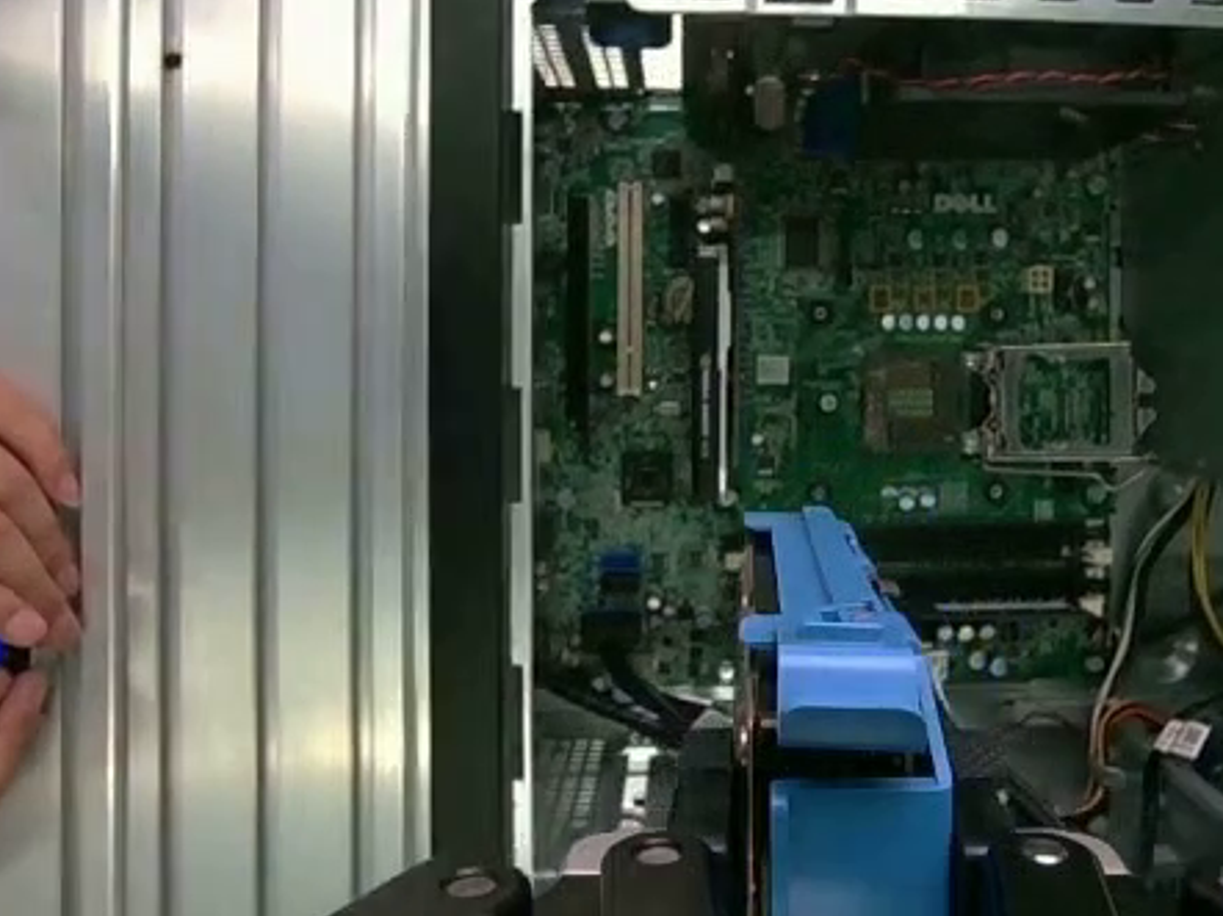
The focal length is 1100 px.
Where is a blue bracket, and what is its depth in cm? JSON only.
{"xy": [861, 790], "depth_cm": 12.6}
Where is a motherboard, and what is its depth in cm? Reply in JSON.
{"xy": [781, 325], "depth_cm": 45.7}
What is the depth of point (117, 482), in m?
0.459
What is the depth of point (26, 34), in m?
0.455
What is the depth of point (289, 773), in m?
0.461
